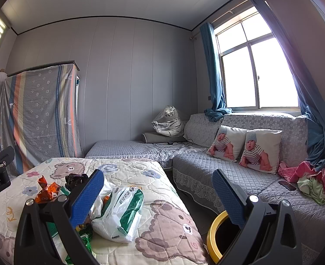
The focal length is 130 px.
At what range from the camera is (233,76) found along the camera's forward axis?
1.860 m

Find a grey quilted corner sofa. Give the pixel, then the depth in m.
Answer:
(202, 171), 0.942 m

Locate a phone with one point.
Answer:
[286, 185]

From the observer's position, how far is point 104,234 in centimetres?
18.2

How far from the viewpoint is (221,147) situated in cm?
125.9

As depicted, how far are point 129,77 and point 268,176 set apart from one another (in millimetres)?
2321

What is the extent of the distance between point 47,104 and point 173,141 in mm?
1977

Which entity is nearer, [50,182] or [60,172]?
[50,182]

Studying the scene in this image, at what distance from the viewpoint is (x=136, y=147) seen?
5.826 ft

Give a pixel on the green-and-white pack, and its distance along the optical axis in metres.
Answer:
(123,210), 0.249 metres

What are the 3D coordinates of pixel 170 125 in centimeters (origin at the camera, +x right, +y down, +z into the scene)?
(13.6, -10.7, 219.4)

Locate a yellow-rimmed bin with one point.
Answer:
[217, 234]

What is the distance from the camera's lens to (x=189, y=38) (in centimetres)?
247.6

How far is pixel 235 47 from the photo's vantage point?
1.658m

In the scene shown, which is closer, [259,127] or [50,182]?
[50,182]

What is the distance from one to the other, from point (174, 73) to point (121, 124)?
1.386 meters

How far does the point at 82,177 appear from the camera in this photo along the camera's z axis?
342 millimetres

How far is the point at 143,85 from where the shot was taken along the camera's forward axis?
7.300 feet

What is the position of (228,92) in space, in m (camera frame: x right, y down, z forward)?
(1.119, -0.670, 1.998)

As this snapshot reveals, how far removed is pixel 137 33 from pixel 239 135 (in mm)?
2496

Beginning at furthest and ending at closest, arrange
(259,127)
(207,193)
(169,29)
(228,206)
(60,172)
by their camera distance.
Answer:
(169,29)
(259,127)
(207,193)
(60,172)
(228,206)
